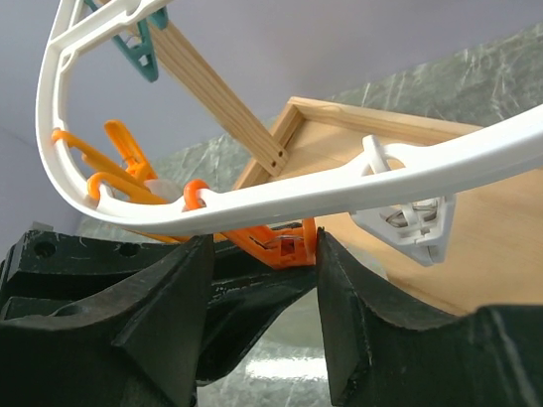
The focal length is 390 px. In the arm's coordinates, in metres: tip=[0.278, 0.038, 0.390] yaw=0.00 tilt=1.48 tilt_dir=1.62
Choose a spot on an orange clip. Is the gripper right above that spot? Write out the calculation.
Orange clip: pixel (290, 246)
Spot straight below the gripper: (262, 240)
Offset right in the picture ~ 0.004 m
Offset up in the picture ~ 0.003 m
Picture right, in the arm's axes = (cos(yaw), sin(yaw)) = (cos(0.00), sin(0.00)) = (1.000, 0.000)
Picture up, in the arm's axes = (-sin(yaw), cos(yaw)) = (0.000, 1.000)
Move = offset right * picture right + offset up * picture up = 0.004 * (1.000, 0.000) + 0.003 * (0.000, 1.000) = (0.004, 0.003) m
New position = tip + move = (0.278, 0.038) + (0.004, 0.003) = (0.282, 0.041) m
Length of the move = sqrt(0.004**2 + 0.003**2) = 0.005 m
Lined up (within 0.02 m)? 0.005 < 0.02, so yes
